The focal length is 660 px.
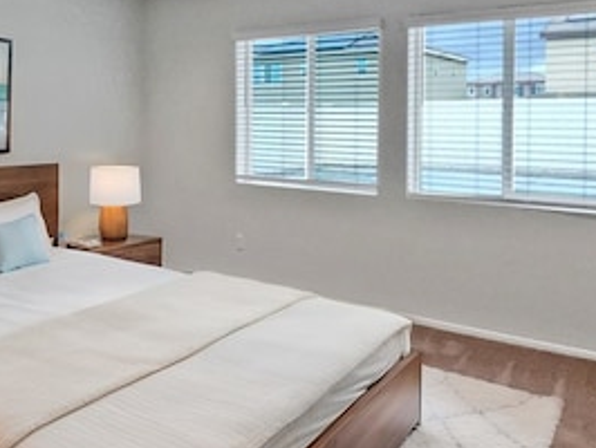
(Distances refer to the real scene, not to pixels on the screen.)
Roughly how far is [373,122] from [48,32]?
2467 millimetres

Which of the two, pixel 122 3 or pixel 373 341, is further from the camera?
pixel 122 3

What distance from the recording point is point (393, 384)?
281 centimetres

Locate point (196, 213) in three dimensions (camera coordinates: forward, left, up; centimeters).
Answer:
(559, 90, 9)

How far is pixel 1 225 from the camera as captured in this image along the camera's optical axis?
12.4 feet

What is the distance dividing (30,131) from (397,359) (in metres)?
3.17

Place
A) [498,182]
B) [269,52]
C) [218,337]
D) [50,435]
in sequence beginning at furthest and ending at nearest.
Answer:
[269,52]
[498,182]
[218,337]
[50,435]

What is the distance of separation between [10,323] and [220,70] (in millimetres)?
3100

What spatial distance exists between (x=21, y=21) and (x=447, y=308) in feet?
11.7

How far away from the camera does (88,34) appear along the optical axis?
5.04 m

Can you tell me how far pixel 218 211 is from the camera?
5488mm

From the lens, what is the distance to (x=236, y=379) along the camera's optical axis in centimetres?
225

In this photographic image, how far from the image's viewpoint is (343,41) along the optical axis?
4831 millimetres

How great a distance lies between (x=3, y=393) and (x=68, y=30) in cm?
362

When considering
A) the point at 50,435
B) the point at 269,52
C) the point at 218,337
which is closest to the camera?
the point at 50,435

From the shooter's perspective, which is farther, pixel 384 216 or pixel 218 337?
pixel 384 216

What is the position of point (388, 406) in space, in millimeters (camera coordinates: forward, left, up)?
(2762, -355, -747)

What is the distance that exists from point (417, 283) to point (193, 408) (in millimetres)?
2923

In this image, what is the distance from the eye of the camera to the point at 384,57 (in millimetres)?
4649

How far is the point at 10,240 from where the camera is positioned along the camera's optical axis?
3749 millimetres

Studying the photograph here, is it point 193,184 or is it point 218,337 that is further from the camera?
point 193,184

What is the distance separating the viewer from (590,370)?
13.1 ft

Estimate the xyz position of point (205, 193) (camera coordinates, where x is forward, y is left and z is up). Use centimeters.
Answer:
(554, 81, 26)
